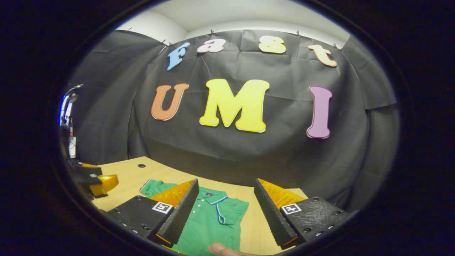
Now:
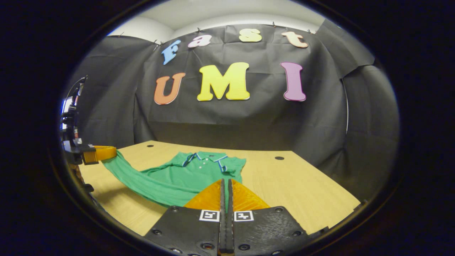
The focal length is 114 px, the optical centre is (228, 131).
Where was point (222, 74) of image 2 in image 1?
[234, 94]
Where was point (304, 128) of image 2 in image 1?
[319, 168]
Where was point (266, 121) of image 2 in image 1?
[279, 160]
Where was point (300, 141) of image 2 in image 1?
[312, 180]
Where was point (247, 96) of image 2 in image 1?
[262, 129]
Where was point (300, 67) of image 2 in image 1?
[330, 94]
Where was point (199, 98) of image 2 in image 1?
[201, 121]
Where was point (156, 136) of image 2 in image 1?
[150, 153]
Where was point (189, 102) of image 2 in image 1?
[190, 124]
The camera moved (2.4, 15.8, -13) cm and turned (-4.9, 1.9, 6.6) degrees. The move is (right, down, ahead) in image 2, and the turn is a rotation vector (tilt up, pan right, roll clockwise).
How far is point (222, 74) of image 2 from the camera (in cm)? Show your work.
In image 1: (234, 94)
Lens distortion: too large to triangulate
Depth by eye ≈ 69.4 cm
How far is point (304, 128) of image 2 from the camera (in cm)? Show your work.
In image 1: (319, 168)
Lens distortion: too large to triangulate
Depth by eye ≈ 61.1 cm
